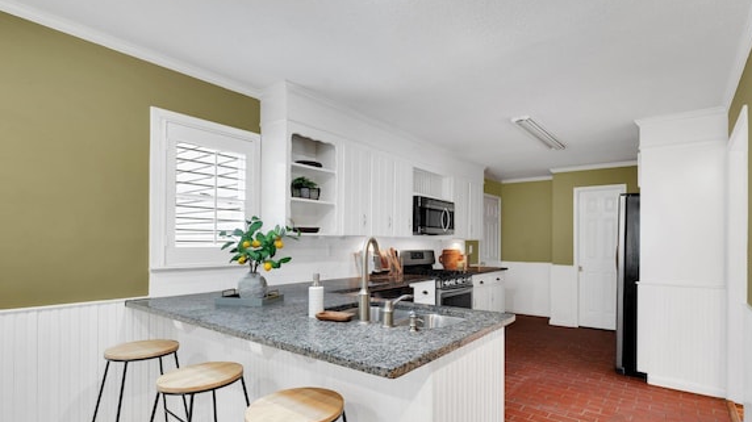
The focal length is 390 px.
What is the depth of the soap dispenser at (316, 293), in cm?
204.5
